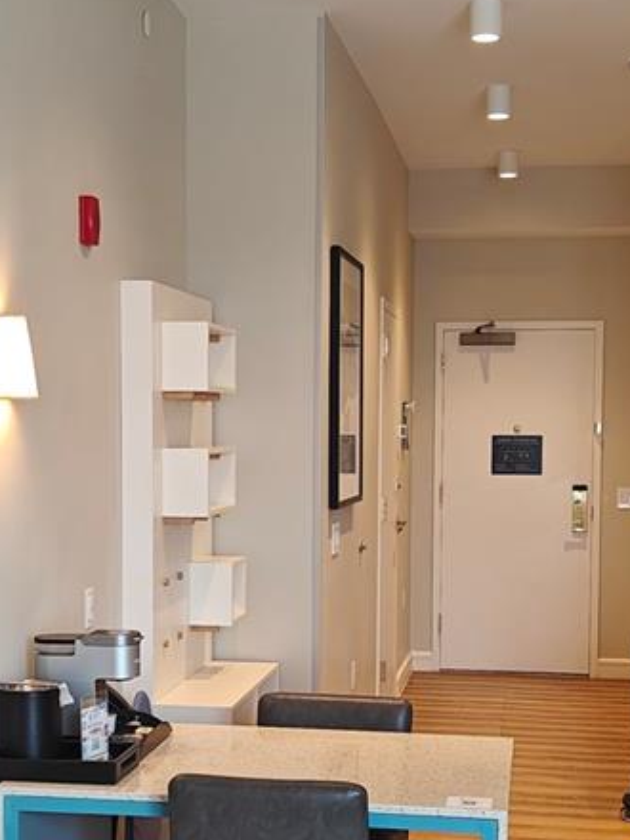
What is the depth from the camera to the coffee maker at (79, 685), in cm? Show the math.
Edges: (29, 660), (142, 660)
Real span parallel to the image plane: about 31.3 cm
Apparent span = 142 - 29 = 113 px
Focal length: about 1590 px
Depth = focal length * real span / apparent span = 1590 * 31.3 / 113 = 440.4 cm
